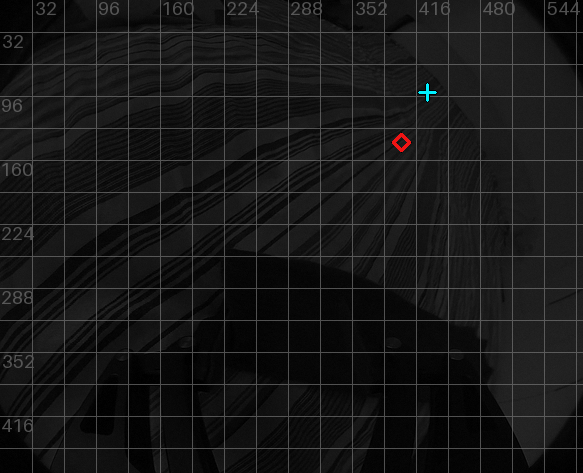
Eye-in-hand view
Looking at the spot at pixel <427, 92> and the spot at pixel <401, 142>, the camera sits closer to the spot at pixel <401, 142>.
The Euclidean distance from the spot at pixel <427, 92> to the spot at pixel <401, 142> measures 0.964 m.
